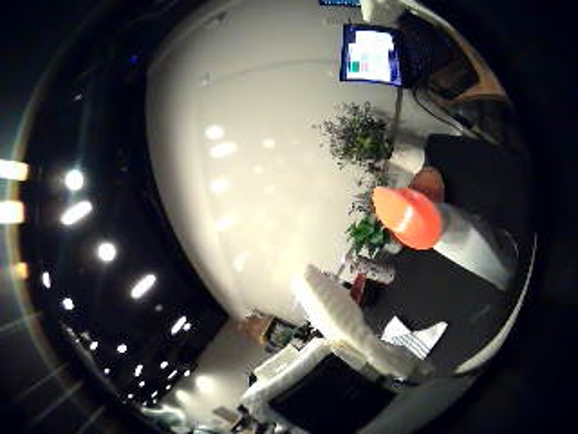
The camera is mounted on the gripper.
From where the camera stands, is the spot at pixel x=248, y=140 or the spot at pixel x=271, y=324 closer?
the spot at pixel x=248, y=140

Which sits in front relative to the camera, the spot at pixel x=398, y=273 or the spot at pixel x=286, y=114?
the spot at pixel x=398, y=273

How far back from the lens is the spot at pixel x=168, y=152 (m)?
1.570 m

